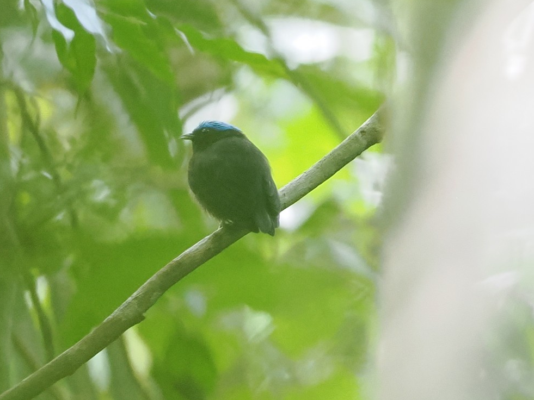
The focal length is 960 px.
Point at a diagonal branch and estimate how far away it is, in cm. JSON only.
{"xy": [170, 277], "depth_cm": 55.9}
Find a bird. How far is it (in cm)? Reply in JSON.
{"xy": [233, 177], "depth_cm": 62.1}
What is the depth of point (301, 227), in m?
0.694
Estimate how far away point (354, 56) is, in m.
0.747
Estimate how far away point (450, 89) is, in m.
0.562
